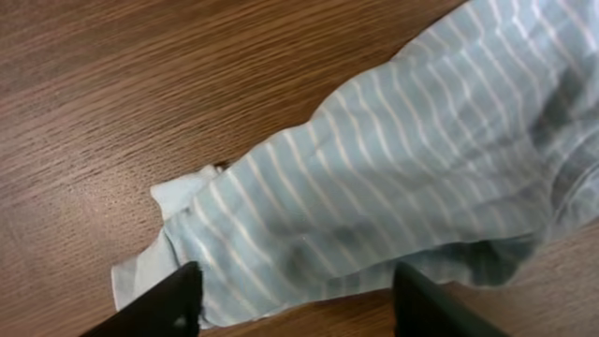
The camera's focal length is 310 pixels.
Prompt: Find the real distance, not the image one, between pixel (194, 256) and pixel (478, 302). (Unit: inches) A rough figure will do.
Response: 6 in

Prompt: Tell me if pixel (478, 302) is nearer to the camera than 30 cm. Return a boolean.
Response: True

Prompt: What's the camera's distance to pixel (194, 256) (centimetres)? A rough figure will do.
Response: 14 cm

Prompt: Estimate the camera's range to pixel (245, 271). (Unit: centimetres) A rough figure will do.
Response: 14 cm

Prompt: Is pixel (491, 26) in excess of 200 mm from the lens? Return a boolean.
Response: False

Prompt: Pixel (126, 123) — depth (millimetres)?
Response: 145 mm

